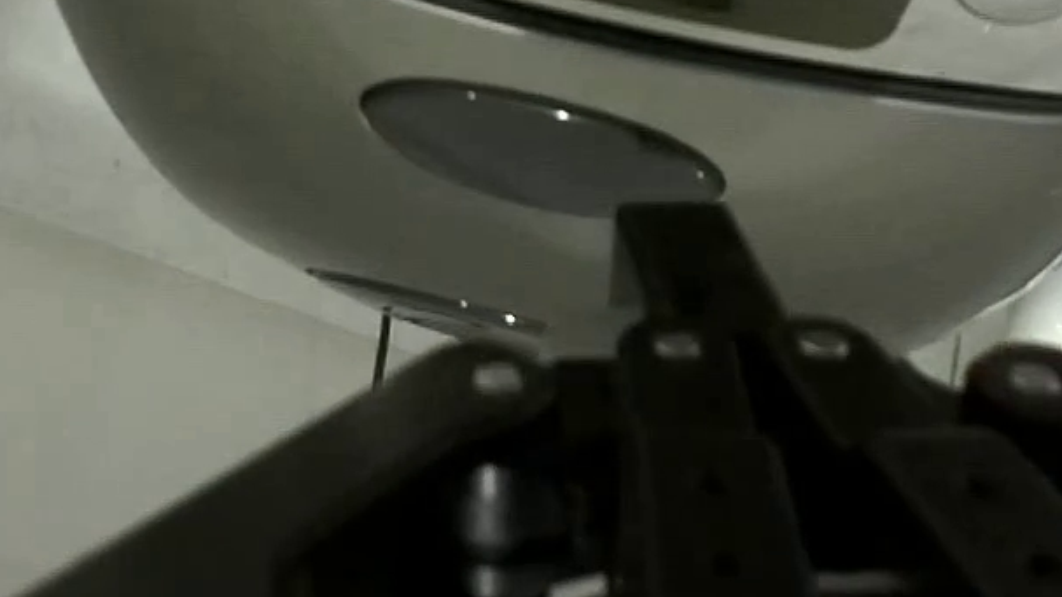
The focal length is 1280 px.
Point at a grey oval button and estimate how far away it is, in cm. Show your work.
Position in the image: (513, 142)
Edges: (358, 107), (720, 198)
Apparent size = √((720 − 358)² + (198 − 107)²) = 373 px
Actual size ≈ 6.0 cm
Depth = focal length × actual size / apparent size = 1280 × 6.0 / 373 = 20.6 cm
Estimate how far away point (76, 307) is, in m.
0.788
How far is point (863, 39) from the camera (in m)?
0.179
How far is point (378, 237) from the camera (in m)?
0.243
